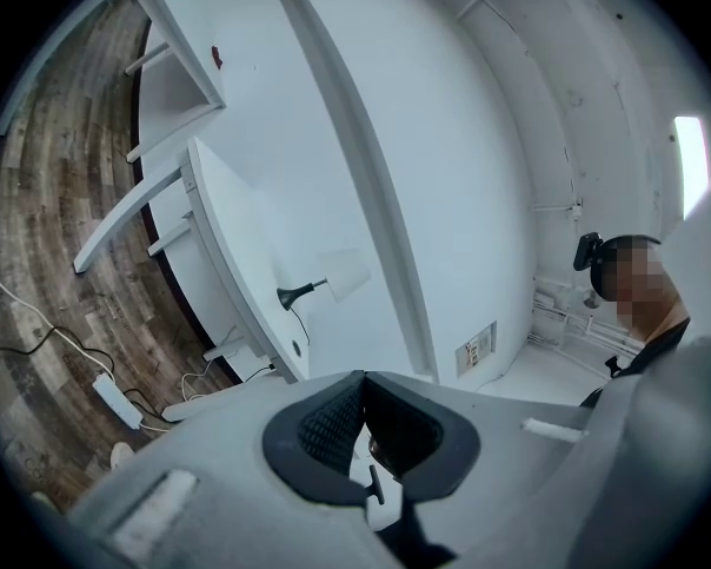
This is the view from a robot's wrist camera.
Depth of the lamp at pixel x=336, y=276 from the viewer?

622 mm

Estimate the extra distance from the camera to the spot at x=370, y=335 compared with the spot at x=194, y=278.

368 mm

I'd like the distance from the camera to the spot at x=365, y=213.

1012 mm

